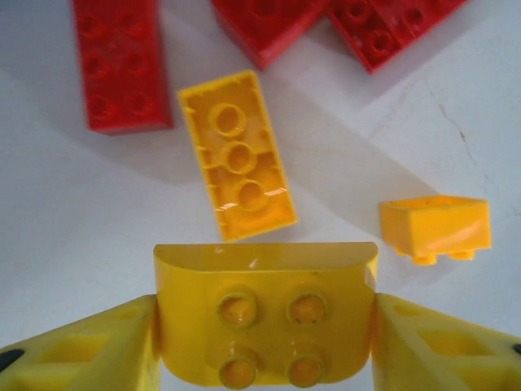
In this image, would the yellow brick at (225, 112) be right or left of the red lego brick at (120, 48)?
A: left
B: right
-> B
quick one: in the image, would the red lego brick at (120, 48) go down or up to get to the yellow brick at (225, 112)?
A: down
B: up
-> A
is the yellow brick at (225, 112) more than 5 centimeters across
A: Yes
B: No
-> B
